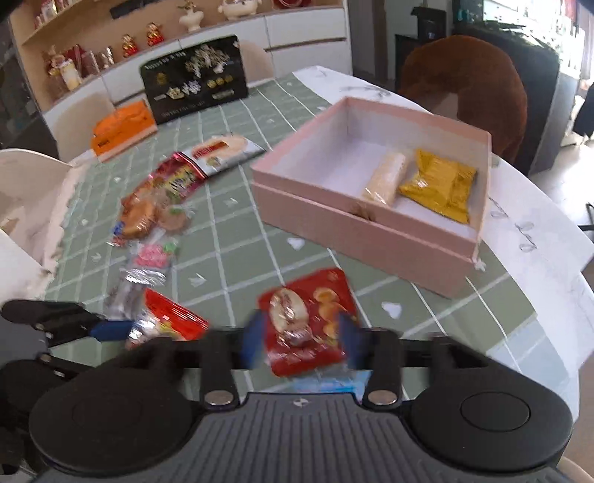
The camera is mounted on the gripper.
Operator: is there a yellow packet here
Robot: yes
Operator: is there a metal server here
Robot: no
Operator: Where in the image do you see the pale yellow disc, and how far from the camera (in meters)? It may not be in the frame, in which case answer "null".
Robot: null
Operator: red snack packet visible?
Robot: yes
